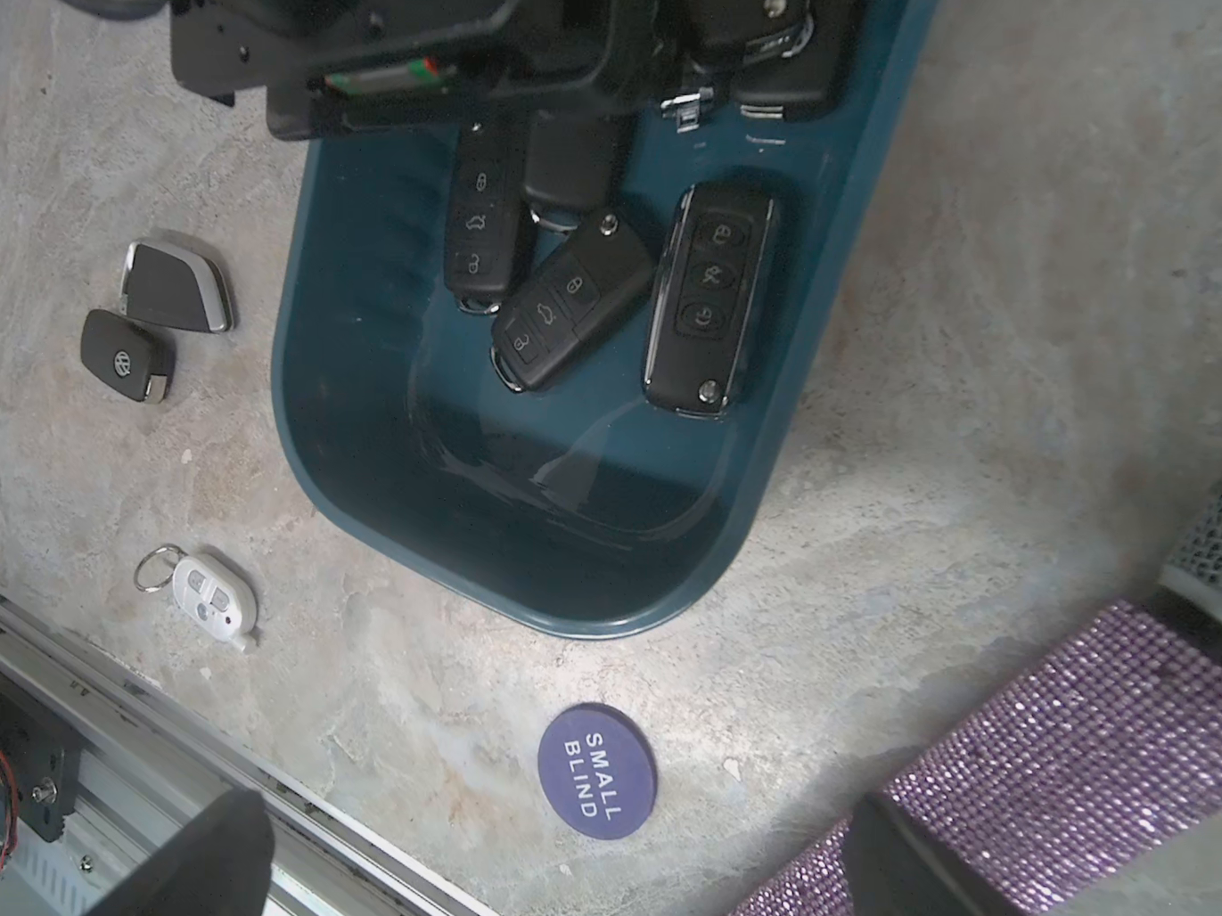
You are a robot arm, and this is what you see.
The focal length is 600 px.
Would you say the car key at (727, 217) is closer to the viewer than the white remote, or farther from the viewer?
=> closer
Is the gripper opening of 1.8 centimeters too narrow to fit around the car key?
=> Yes
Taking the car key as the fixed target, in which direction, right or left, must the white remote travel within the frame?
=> right
